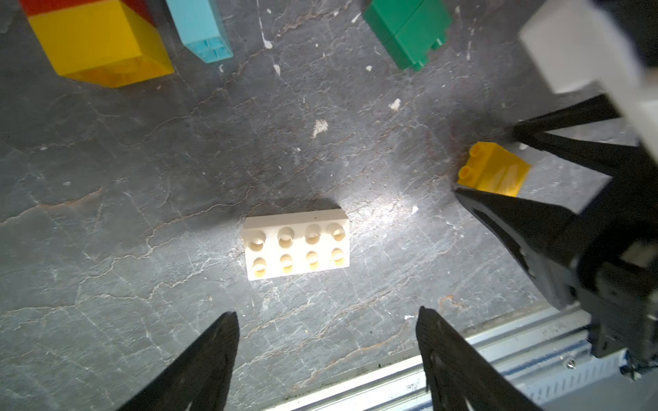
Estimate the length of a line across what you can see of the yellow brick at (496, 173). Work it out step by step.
True span: about 4.2 cm
Edges: (468, 159), (521, 185)
Span in pixels = sqrt((521 - 468)^2 + (185 - 159)^2) = 59 px
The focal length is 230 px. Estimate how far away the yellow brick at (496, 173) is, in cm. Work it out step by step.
Distance = focal length * true span / span in pixels = 230 * 4.2 / 59 = 16.4 cm
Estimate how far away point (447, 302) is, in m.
0.200
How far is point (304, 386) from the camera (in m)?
0.192
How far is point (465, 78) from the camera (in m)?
0.154
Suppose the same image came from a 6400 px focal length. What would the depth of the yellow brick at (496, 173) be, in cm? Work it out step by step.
Distance = focal length * true span / span in pixels = 6400 * 4.2 / 59 = 455.6 cm
